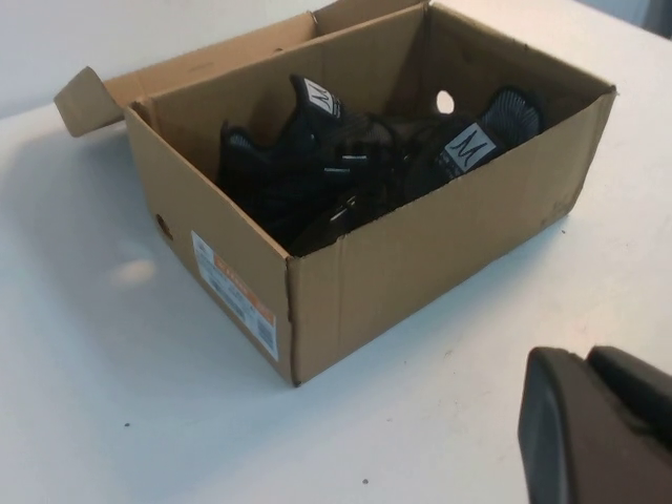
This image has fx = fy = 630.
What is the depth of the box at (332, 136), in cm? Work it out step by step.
True span ~ 33.3 cm
Endpoints: (168, 243), (495, 32)
Span in the image = sqrt((495 - 168)**2 + (243 - 32)**2) = 389 px
Depth = focal length * true span / span in the image = 630 * 33.3 / 389 = 53.9 cm
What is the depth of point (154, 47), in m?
0.76
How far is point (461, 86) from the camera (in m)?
0.61
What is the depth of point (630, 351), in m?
0.46
